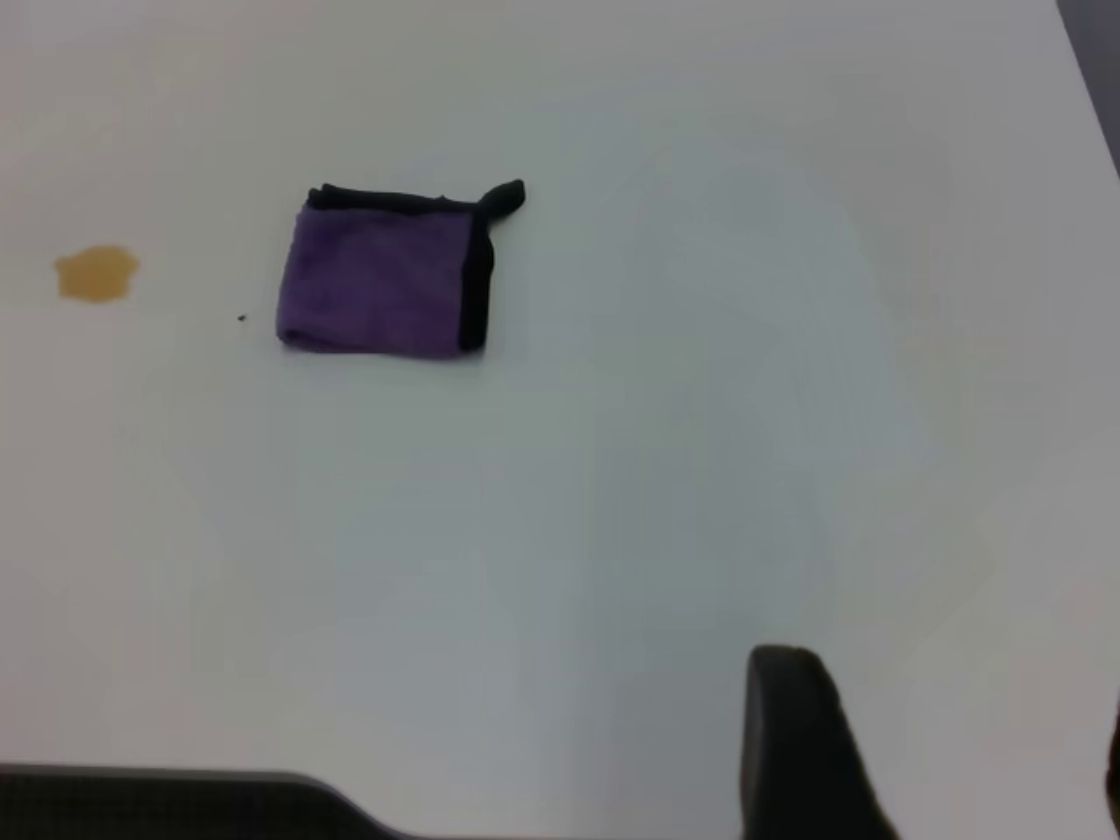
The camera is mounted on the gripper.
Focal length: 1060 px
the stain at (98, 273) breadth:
4.2 centimeters
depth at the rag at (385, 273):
58.2 centimeters
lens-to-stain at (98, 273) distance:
59.7 centimeters
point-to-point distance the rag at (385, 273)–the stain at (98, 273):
16.2 centimeters
